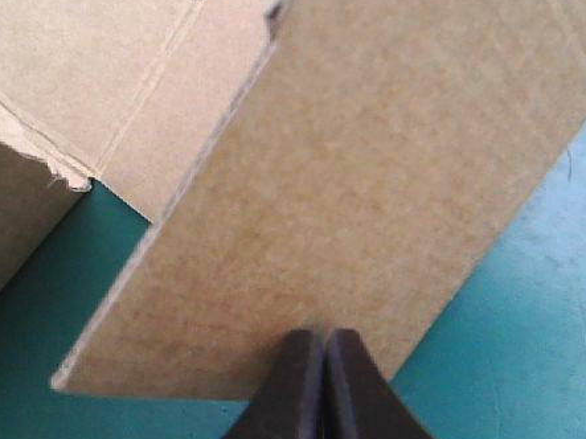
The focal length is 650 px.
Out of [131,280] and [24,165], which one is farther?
[24,165]

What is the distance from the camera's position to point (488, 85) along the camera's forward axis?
0.12 meters

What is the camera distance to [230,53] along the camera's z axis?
0.18m

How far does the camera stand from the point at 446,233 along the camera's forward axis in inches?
5.66

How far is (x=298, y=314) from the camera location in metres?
0.12

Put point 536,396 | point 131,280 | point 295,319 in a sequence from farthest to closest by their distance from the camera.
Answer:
point 536,396, point 295,319, point 131,280

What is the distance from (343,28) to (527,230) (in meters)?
0.11

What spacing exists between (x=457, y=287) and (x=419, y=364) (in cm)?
2.4

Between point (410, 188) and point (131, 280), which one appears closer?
point (131, 280)

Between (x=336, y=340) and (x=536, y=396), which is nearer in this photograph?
(x=336, y=340)

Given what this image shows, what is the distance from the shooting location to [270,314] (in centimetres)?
11.4

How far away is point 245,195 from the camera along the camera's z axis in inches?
3.66

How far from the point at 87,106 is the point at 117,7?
0.098 feet

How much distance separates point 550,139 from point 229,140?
9.9cm

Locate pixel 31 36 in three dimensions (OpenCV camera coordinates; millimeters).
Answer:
(-77, -54, 194)

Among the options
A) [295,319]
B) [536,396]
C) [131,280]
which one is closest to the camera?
[131,280]

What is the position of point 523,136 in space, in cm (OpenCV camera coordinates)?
(5.1, -1.8, 14.3)

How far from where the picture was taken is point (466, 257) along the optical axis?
0.16 meters

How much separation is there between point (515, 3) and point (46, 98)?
0.14 meters

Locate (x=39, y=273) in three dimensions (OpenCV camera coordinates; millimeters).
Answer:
(-75, 16, 197)

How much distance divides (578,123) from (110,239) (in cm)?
13.2

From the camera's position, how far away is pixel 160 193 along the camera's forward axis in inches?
7.46

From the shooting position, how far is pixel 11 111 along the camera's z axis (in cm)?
19.7
